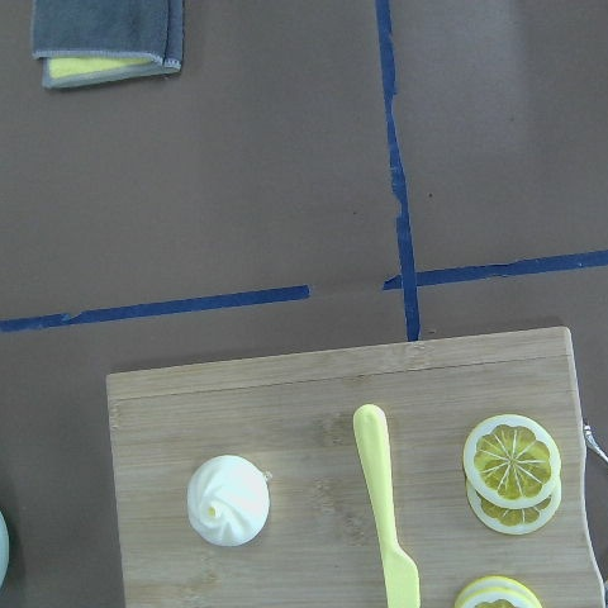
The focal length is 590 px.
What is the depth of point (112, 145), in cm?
46.0
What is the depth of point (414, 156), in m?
0.412
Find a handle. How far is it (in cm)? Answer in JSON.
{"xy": [370, 418], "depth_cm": 38.7}
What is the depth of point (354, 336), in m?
0.417
